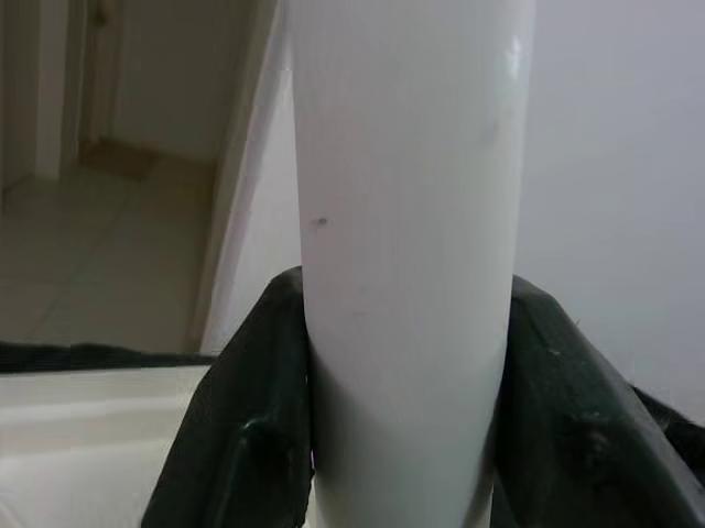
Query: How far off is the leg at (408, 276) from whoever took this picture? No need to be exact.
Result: 6 cm
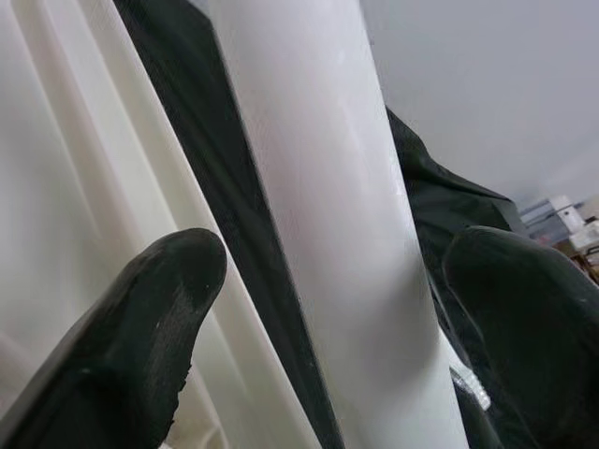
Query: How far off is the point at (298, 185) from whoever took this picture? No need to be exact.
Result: 8 cm
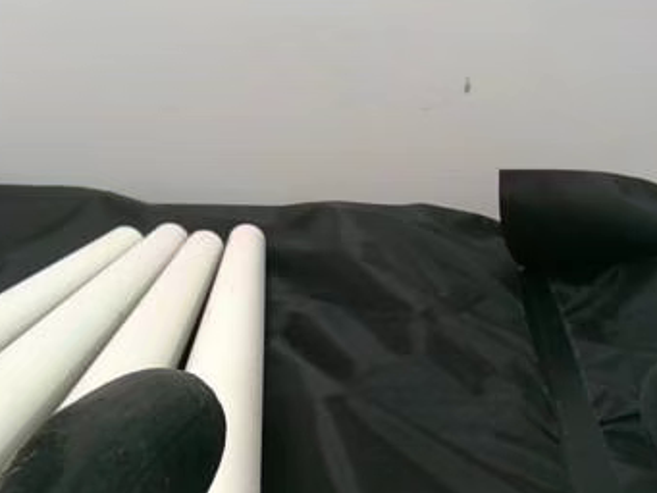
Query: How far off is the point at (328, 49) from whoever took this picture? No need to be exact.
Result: 58 cm
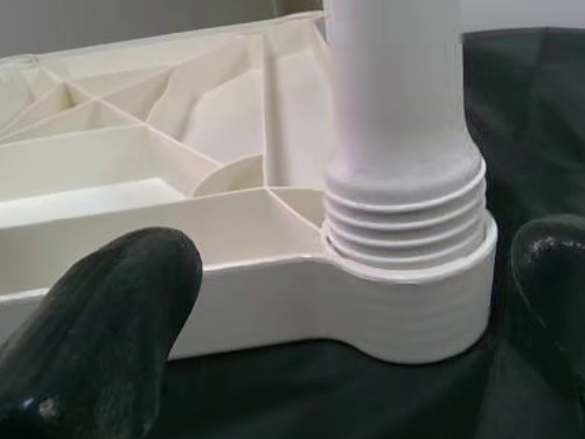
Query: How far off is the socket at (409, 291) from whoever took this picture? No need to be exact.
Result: 16 cm
